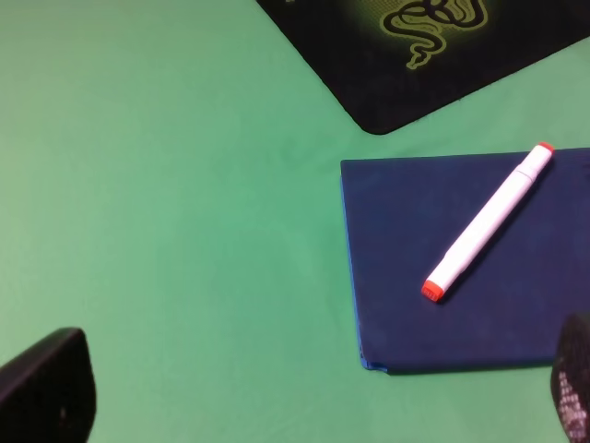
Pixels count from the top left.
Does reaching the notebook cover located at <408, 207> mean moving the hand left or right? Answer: That's right.
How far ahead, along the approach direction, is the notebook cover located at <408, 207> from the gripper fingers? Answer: The notebook cover located at <408, 207>: 275 millimeters.
